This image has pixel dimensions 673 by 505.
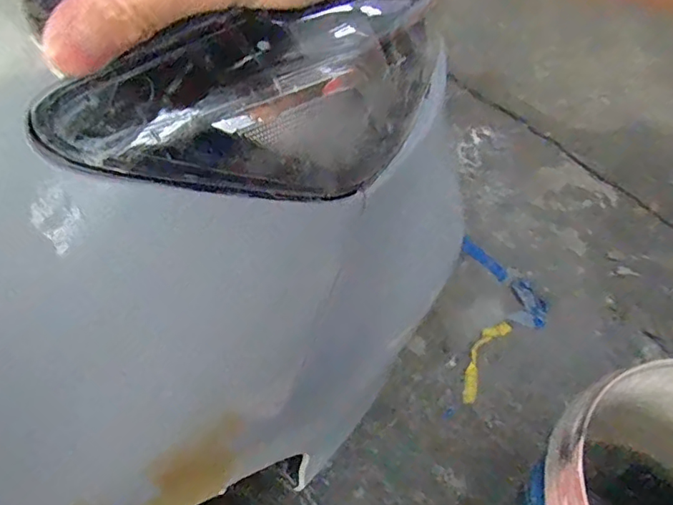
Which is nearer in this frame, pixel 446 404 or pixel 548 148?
pixel 446 404

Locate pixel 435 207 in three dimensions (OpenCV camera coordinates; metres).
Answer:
(0.200, -0.091, 1.071)

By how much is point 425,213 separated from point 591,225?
14.93 inches

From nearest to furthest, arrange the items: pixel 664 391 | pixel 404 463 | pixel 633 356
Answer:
pixel 664 391 < pixel 404 463 < pixel 633 356

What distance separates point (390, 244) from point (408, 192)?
0.112 metres

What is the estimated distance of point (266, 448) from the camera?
0.794 m

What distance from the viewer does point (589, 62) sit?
1.244 metres

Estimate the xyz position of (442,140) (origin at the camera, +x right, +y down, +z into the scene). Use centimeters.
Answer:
(23.0, -24.3, 115.6)

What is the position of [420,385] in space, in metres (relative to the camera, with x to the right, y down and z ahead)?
(0.144, 0.229, 0.902)

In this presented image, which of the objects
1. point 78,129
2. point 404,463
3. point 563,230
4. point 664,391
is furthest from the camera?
point 563,230

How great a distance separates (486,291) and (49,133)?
943 mm

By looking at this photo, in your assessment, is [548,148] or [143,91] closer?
[143,91]

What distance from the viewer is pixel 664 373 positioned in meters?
0.595

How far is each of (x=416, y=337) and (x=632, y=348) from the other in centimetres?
39.5

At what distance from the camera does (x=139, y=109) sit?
175 millimetres

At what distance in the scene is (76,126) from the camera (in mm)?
162

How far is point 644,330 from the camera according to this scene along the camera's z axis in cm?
99.3

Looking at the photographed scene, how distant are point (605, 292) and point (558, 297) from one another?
10.0 centimetres

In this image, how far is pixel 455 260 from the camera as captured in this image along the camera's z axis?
1.034 meters

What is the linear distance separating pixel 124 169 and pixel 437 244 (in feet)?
3.031

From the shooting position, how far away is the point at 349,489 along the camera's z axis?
2.631 ft

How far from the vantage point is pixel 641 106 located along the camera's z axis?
1261 millimetres

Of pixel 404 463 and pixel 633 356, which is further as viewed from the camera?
pixel 633 356
